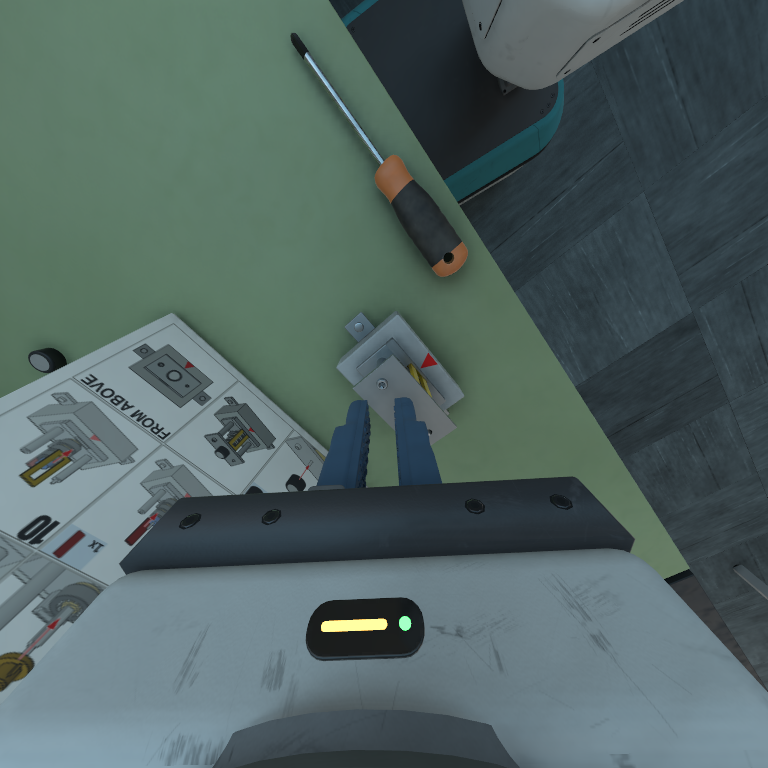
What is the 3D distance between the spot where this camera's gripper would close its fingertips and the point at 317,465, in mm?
192

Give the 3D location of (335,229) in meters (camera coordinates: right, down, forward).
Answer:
(-0.044, -0.141, 0.246)

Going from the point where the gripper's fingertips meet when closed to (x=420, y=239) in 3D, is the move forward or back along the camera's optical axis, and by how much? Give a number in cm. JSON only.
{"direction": "forward", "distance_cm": 6.2}

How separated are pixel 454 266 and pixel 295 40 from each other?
0.194 metres

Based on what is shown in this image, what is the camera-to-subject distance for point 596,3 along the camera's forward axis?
0.166 meters

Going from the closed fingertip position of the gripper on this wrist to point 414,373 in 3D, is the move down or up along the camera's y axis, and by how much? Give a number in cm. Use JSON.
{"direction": "up", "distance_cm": 2.7}

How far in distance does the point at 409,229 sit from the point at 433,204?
25 millimetres

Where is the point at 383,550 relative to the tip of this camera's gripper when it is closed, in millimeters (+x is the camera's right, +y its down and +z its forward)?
(1, 17, -106)

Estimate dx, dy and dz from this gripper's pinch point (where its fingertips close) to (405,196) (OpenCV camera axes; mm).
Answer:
(18, -167, 52)

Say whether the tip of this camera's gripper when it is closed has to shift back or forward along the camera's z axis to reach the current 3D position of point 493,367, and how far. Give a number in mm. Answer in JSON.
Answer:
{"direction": "forward", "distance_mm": 135}

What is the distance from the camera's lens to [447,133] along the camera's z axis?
0.632 m

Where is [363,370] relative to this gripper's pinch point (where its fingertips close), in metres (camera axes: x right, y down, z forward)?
(-0.019, -0.031, 0.098)

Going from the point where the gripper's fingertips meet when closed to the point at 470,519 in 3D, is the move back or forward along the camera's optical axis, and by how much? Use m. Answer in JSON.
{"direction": "back", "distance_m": 0.100}

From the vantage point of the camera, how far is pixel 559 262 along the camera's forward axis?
985 millimetres

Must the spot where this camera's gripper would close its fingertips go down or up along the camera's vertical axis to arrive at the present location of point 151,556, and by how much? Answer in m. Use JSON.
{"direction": "down", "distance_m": 0.020}

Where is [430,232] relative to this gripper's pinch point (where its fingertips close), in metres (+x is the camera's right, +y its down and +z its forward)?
(0.039, -0.142, 0.058)

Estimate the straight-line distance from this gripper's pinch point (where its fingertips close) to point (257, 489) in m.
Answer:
0.186

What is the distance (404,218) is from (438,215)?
0.090 feet

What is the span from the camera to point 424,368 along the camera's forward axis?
0.873ft

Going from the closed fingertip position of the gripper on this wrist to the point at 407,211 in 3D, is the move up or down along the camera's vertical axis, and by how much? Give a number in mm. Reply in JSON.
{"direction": "up", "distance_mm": 157}
